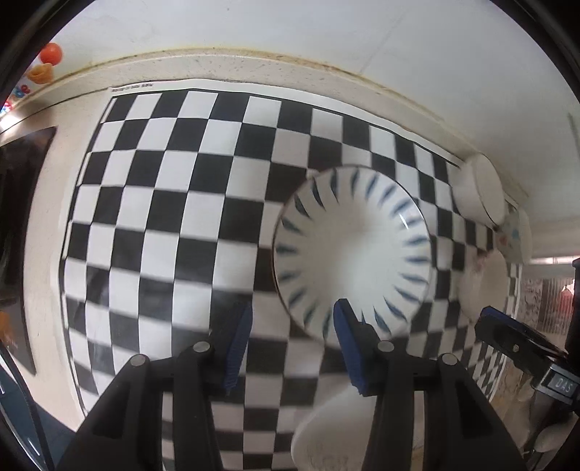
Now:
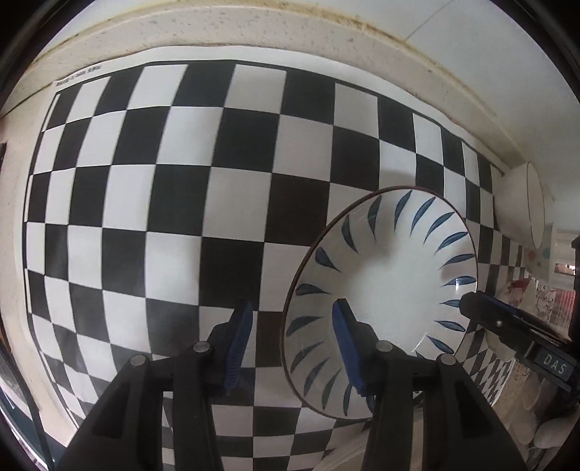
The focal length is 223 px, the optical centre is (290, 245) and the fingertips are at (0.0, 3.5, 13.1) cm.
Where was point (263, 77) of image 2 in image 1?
[266, 105]
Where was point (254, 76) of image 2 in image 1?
[261, 105]
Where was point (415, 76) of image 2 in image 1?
[370, 99]
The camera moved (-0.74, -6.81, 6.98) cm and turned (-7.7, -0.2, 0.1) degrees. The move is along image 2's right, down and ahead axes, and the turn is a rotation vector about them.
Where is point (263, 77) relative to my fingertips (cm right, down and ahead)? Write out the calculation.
In image 1: (266, 105)
Lens distortion: significant, but it mostly cancels in the depth
Corrected for the turn = (266, 105) rotated by (7.7, 0.2, -0.1) degrees = (264, 59)
Disparity in y = 59 - 77 = -18 px
Pixels from centre = 59 - 245 = -186 px
Depth = (focal length * move down - pixels from centre * move ahead) / disparity = (223 * (-6.81) - (-186) * 6.98) / (-18) = (-1518.63 - (-1298.28)) / (-18) = -220.35 / (-18) = 12.2 cm
Right of the camera ≈ -1.9 cm
Down from the camera ≈ -11.8 cm
Offset = (right, down, depth) - fingertips = (-1.9, -11.8, 12.2) - (0.0, 3.5, 13.1) = (-1.9, -15.3, -0.9) cm
Between the fingers? no
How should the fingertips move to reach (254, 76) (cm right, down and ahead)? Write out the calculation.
In image 1: (261, 105)
Lens distortion: significant, but it mostly cancels in the depth
Corrected for the turn = (261, 105) rotated by (7.7, 0.2, -0.1) degrees = (259, 59)
Disparity in y = 59 - 76 = -17 px
Pixels from centre = 59 - 245 = -186 px
Depth = (focal length * move down - pixels from centre * move ahead) / disparity = (223 * (-6.81) - (-186) * 6.98) / (-17) = (-1518.63 - (-1298.28)) / (-17) = -220.35 / (-17) = 13.0 cm
Right of the camera ≈ -2.7 cm
Down from the camera ≈ -12.7 cm
Offset = (right, down, depth) - fingertips = (-2.7, -12.7, 13.0) - (0.0, 3.5, 13.1) = (-2.7, -16.2, -0.1) cm
Between the fingers? no
